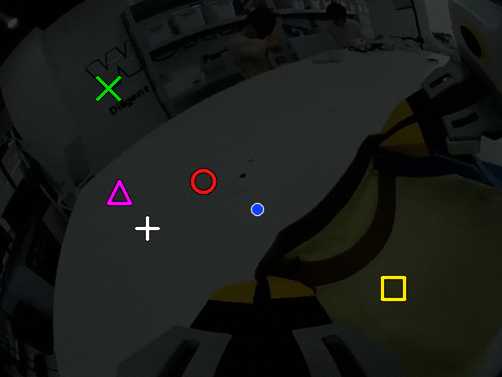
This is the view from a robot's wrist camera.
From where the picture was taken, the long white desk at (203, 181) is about 30.1 cm away.
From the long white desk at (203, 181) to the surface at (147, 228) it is 11.4 cm.
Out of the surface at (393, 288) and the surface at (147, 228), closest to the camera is the surface at (393, 288).
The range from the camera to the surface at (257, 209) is 22.3 cm.
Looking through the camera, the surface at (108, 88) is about 157.8 cm away.
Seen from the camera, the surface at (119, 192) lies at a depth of 39.6 cm.
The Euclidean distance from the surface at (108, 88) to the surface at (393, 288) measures 254.6 cm.
